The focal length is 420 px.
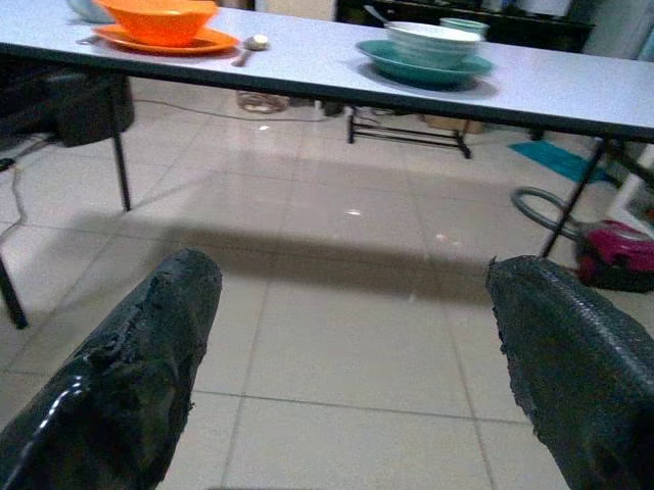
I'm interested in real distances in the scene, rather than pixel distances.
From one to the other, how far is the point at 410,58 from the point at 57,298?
3.207 ft

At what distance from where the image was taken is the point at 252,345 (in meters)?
0.968

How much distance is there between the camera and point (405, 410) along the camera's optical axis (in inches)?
34.41

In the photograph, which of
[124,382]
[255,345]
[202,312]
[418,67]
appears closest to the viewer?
[124,382]

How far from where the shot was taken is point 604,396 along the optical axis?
6.2 cm

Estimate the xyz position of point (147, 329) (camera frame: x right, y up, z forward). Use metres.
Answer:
(-0.029, -0.014, 0.067)

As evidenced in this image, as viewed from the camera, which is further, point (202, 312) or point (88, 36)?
point (88, 36)

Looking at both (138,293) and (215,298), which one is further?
(215,298)

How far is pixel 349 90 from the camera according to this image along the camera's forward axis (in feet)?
1.810

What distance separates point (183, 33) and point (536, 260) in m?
0.648

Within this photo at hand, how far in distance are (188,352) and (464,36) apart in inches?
28.38

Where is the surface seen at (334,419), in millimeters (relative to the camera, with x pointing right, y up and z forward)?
(20, -361, 845)

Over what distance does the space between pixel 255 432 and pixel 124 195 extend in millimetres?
898

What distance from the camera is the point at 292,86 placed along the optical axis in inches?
22.17

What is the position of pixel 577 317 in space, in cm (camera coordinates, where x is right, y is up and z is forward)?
(4.3, -1.3, 7.0)

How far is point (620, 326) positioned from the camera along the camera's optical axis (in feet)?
0.216

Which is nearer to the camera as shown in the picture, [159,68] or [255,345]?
[159,68]

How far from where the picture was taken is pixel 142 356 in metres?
0.064

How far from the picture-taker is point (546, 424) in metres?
0.077

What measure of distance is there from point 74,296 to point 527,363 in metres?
1.168

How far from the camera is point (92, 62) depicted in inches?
22.69

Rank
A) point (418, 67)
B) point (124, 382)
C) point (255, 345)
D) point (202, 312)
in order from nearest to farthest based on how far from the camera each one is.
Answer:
point (124, 382) → point (202, 312) → point (418, 67) → point (255, 345)
